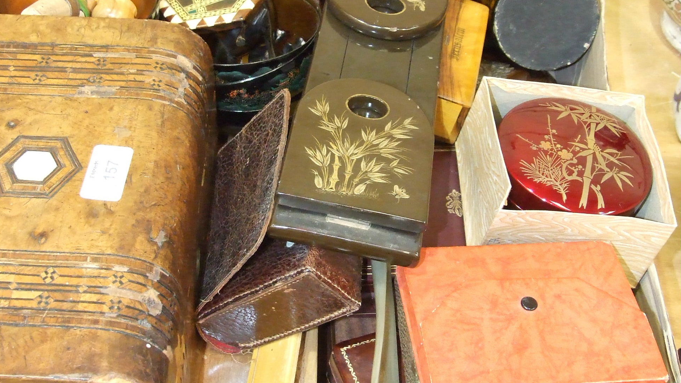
depth reading for the red lacquer lidded box at (573, 158): 91.3 centimetres.
longest extent of the red lacquer lidded box at (573, 158): 14.0 centimetres.
width of the brown leather wallet at (257, 265) in scene: 12.4 centimetres.
camera-to-dark brown lacquer box at (369, 102) distance: 86.7 centimetres.
Distance (the leather fold-over case at (527, 327), the brown leather wallet at (257, 265)): 22.3 centimetres.
